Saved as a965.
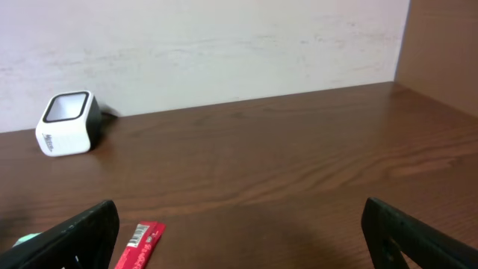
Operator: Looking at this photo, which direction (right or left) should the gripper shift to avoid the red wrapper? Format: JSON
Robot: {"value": "right"}
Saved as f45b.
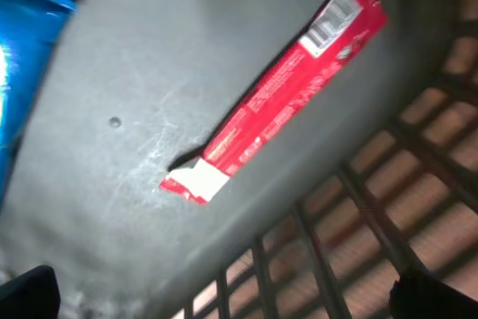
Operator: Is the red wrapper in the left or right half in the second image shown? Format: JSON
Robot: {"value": "right"}
